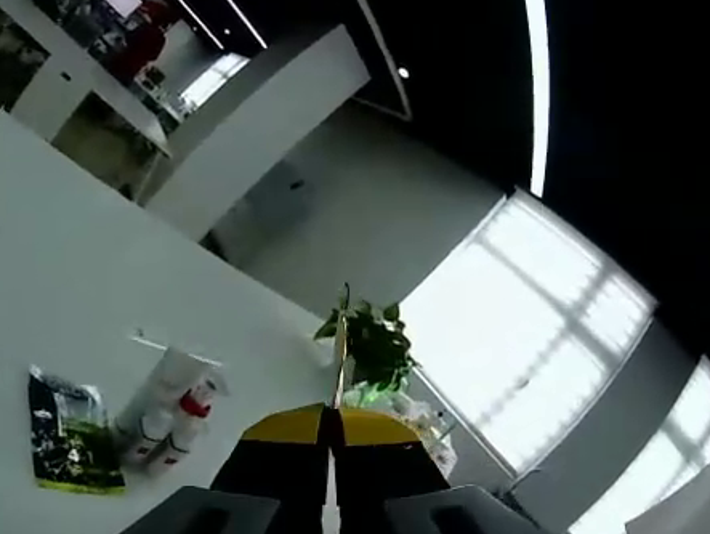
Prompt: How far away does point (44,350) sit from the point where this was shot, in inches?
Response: Somewhere near 11.3 in.

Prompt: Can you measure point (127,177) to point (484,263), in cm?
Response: My estimate is 365.3 cm.

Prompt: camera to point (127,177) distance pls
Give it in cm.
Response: 298.2 cm.

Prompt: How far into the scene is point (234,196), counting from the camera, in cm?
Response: Looks like 276.8 cm.

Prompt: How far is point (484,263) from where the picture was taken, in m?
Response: Roughly 2.605 m.

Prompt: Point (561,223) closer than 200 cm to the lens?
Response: no

